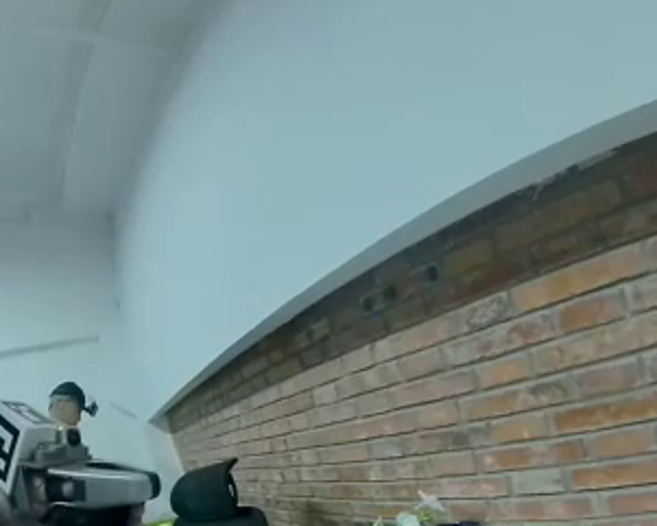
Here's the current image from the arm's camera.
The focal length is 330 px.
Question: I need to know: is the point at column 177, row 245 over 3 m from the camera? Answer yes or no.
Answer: No

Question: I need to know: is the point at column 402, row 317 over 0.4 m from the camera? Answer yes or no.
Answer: Yes

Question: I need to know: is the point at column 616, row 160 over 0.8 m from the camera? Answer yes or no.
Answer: No

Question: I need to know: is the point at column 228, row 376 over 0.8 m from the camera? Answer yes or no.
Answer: Yes

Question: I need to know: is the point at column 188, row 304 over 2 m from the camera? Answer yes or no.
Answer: No

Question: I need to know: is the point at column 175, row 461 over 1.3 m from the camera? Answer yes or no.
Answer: Yes

